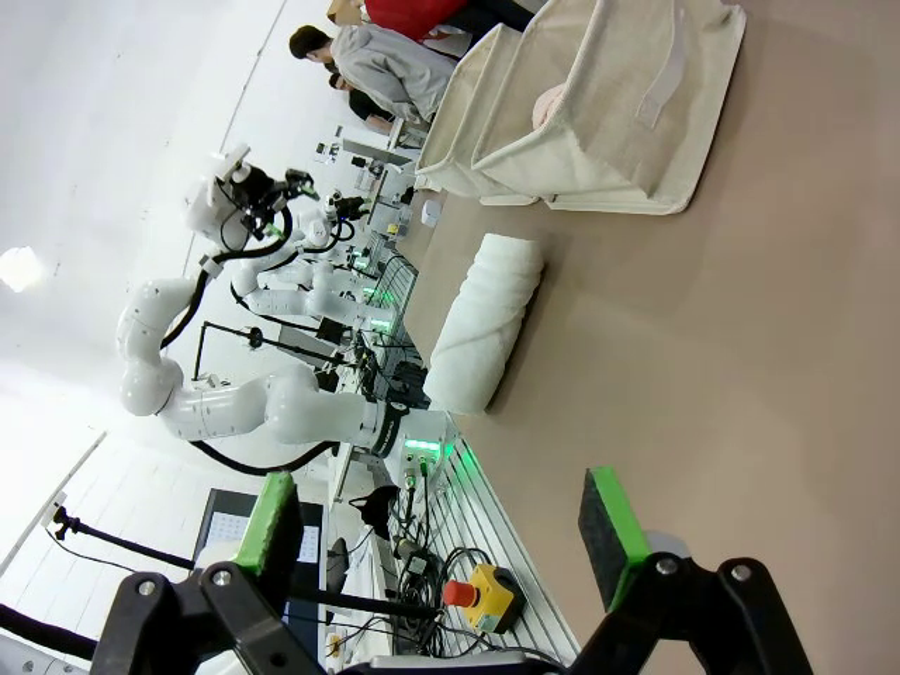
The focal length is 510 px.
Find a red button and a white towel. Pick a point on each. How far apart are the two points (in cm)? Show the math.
Red button: pixel (460, 594), depth ≈ 64.8 cm
White towel: pixel (483, 324), depth ≈ 56.3 cm
Difference in the image plane ≈ 36.9 cm
Depth difference = 64.8 − 56.3 = 8.5 cm
Straight-line distance = √(difference in the image plane² + depth difference²) = √(36.9² + 8.5²) = 37.9 cm
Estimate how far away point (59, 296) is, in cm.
402.9
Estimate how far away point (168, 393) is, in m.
0.927
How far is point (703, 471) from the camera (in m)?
0.284
